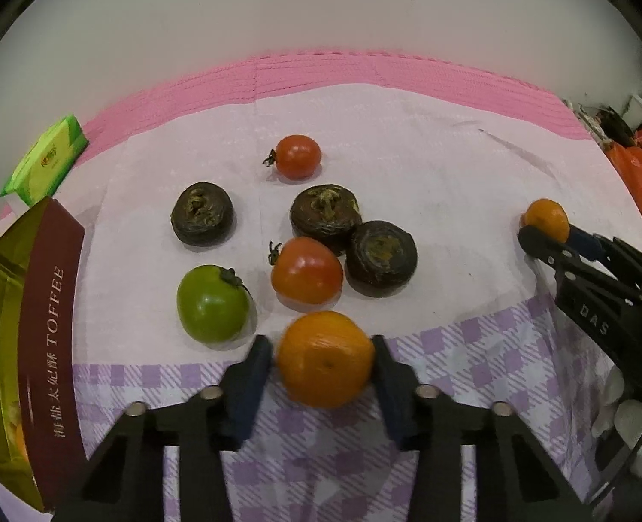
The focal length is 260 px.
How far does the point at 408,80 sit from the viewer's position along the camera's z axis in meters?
0.265

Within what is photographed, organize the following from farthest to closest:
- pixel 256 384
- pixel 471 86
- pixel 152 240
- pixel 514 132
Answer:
pixel 471 86
pixel 514 132
pixel 152 240
pixel 256 384

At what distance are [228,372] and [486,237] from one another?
0.170 metres

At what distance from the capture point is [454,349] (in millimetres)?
123

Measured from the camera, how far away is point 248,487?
8.9 cm

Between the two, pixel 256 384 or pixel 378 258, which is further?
pixel 378 258

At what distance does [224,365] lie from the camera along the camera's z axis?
11.9cm

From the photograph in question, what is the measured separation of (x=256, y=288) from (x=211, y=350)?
0.136 ft

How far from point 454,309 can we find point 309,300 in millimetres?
82

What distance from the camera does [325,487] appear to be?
3.57 inches

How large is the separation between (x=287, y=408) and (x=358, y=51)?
1.452 feet

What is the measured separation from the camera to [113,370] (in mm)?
112

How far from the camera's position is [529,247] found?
0.142 metres

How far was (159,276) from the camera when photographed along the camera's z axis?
14.3 cm

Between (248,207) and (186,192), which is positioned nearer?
(186,192)

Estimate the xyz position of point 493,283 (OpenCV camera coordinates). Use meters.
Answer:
(0.107, 0.012, 0.139)

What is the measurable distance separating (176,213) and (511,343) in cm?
21.5

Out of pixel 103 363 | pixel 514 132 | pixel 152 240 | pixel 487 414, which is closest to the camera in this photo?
pixel 487 414

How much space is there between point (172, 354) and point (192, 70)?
396 millimetres

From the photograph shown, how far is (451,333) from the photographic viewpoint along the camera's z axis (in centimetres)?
12.7

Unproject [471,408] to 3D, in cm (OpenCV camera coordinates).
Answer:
(5.0, 4.8, 6.7)

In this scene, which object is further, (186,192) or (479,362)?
(186,192)

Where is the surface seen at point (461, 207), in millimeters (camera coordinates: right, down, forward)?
(99, -39, 166)
